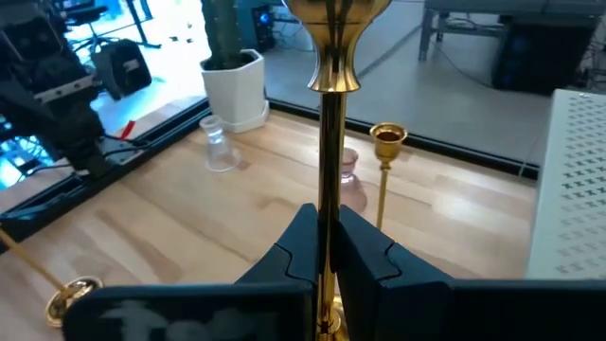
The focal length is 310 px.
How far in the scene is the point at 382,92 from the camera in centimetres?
254.8

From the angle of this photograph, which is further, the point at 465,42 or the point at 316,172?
the point at 465,42

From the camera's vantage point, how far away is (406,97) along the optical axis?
2.453 meters

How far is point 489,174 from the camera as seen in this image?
1.645 ft

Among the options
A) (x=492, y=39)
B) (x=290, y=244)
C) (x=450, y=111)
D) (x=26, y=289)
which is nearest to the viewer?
(x=290, y=244)

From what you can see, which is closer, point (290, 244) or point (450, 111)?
point (290, 244)

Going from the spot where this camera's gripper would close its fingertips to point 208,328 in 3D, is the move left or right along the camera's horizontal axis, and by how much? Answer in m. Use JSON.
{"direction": "left", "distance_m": 0.021}

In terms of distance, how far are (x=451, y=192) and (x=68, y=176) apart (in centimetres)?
67.5

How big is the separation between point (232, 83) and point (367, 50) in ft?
9.801

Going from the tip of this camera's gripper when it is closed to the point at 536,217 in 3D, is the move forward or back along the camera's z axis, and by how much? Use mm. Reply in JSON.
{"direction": "forward", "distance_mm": 137}

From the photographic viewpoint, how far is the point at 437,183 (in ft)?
1.631

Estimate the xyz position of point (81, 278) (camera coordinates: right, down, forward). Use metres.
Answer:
(-0.298, 0.149, 0.415)

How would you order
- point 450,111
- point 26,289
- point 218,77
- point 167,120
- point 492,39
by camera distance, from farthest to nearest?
point 492,39 > point 450,111 > point 167,120 > point 218,77 > point 26,289

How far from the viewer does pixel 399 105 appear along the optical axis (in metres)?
2.362

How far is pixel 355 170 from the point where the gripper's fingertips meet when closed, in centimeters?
43.8

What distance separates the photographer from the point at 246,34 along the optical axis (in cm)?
345.0

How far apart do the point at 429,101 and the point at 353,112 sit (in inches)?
23.46

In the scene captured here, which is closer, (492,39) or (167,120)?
(167,120)

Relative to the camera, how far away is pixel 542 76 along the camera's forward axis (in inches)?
86.39

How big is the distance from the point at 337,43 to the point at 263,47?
371.5 centimetres

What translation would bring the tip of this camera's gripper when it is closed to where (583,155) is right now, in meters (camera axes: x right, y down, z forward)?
(0.262, -0.031, 0.185)

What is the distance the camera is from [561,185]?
0.269 meters

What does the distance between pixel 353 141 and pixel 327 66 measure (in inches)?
21.26

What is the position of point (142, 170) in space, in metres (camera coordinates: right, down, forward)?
(-0.310, 0.003, 0.599)

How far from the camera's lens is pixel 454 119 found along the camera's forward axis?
7.038 feet

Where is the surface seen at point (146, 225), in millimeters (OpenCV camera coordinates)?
(-244, 90, 484)

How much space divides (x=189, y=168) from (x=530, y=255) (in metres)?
0.534
